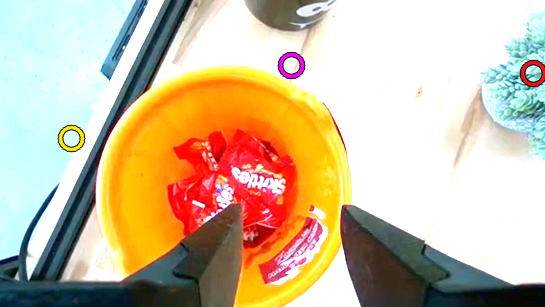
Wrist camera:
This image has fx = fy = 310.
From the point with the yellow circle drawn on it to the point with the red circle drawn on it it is 127.1 cm.
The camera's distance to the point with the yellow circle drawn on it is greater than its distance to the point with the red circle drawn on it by 84.1 cm.
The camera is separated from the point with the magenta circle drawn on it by 35.0 cm.
